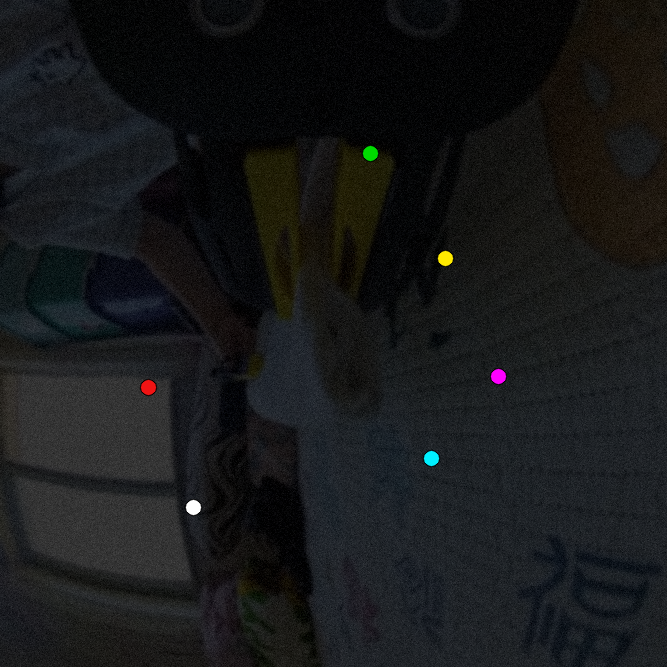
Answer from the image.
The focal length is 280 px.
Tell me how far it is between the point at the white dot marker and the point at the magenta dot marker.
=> The actual distance between the point at the white dot marker and the point at the magenta dot marker is close to 1.22 metres.
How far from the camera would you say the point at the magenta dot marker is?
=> The distance between the lens and the point at the magenta dot marker is 0.11 metres.
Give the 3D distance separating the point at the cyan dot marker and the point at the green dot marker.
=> Measured in 3D, the distance from the point at the cyan dot marker to the point at the green dot marker is 0.16 metres.
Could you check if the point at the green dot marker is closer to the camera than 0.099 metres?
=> yes
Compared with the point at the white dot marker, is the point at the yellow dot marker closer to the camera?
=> yes
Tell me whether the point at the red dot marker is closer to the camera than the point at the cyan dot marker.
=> no
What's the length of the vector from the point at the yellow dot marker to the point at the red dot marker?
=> Measured in 3D, the distance from the point at the yellow dot marker to the point at the red dot marker is 1.71 metres.
